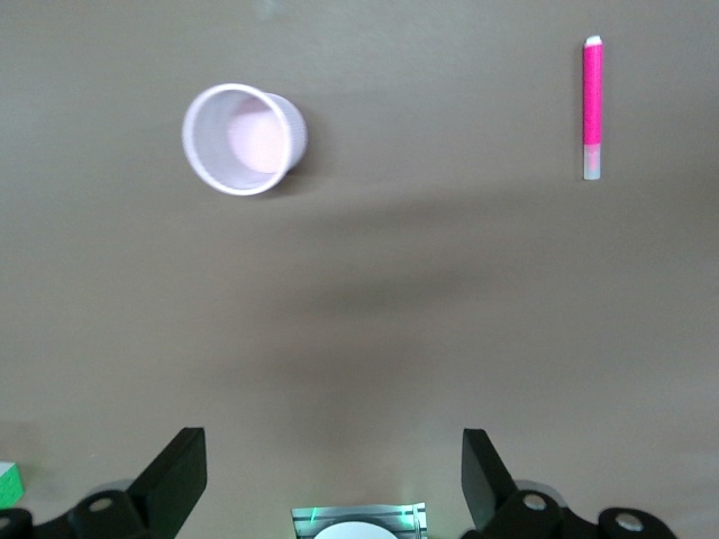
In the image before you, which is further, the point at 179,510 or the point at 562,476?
the point at 562,476

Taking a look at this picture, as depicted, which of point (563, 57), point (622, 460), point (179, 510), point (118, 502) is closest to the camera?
point (118, 502)

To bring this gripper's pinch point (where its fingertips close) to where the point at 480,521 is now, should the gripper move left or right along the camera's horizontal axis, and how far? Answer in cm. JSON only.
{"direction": "right", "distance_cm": 4.4}

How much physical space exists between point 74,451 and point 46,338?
0.184 meters

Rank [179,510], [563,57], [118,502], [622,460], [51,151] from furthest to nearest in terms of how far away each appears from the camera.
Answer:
[622,460] > [51,151] > [563,57] > [179,510] > [118,502]

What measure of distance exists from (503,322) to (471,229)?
0.121 meters

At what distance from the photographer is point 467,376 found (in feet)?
1.733

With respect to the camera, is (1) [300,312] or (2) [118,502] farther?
(1) [300,312]

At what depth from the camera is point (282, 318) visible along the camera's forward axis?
1.682ft

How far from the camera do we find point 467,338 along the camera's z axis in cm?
51.0

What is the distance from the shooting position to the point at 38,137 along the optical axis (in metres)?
0.443

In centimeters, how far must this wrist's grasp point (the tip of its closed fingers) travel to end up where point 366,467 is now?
46.9

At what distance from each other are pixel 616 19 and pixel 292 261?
384mm

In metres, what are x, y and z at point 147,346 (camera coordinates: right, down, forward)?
(-0.266, 0.089, 0.535)

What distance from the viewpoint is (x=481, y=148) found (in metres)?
0.430

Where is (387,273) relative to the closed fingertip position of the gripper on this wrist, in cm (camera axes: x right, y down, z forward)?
(3.7, -6.3, 32.0)

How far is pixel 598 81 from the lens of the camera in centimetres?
39.7

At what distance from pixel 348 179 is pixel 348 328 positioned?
0.570 ft

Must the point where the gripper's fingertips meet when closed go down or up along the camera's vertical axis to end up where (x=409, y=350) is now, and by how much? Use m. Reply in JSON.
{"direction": "down", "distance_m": 0.029}

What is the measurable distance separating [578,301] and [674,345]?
13.3 cm

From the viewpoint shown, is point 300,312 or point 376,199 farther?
point 300,312

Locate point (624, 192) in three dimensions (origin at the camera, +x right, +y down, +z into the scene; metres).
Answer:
(0.267, -0.084, 0.441)

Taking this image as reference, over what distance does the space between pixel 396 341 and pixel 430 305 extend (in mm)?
61

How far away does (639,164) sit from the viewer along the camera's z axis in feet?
1.413

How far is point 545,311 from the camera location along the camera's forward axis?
1.620ft

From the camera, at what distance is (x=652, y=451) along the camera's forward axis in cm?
55.9

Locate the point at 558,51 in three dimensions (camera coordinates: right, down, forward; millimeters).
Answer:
(179, -204, 395)
